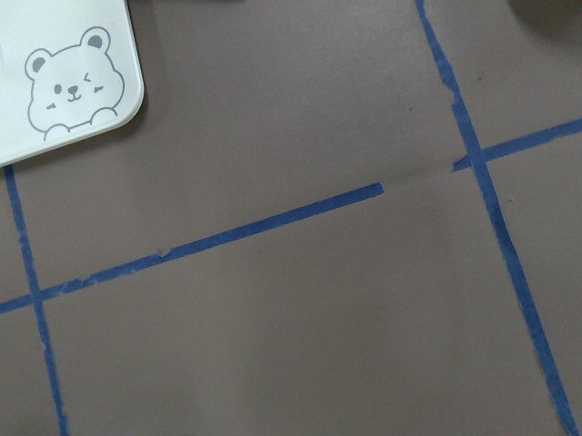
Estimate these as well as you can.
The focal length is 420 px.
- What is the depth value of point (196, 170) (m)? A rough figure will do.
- About 0.36 meters.
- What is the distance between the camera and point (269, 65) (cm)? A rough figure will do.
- About 35 centimeters.
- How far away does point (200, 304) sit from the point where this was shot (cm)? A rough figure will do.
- About 35 centimeters.
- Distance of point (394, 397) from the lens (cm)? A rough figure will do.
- About 32 centimeters.
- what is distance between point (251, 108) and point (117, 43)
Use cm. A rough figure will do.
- About 14 centimeters.
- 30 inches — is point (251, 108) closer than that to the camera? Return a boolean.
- True
